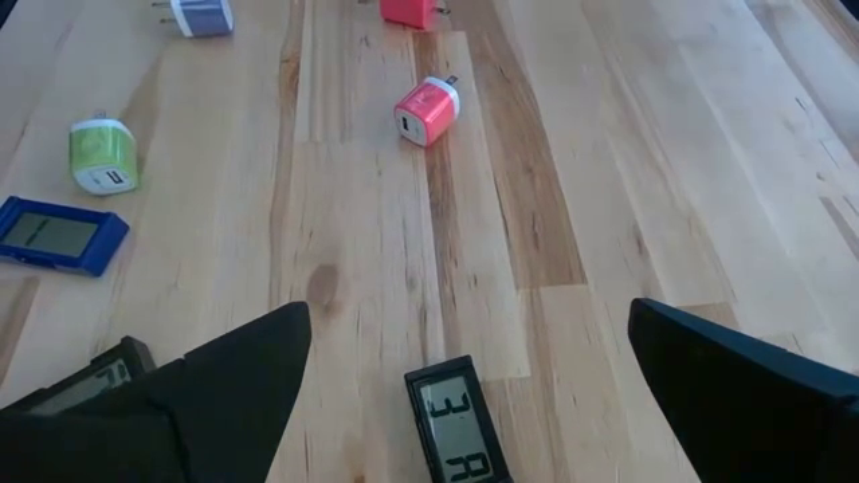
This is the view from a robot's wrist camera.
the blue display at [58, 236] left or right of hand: left
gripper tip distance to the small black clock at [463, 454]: 120 millimetres
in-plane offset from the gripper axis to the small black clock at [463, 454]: right by 1 millimetre; down by 106 millimetres
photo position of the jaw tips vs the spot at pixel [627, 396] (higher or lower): higher
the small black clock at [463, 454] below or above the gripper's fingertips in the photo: below
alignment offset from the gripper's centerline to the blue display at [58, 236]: left by 223 millimetres / down by 27 millimetres
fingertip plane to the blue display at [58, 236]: 129 millimetres
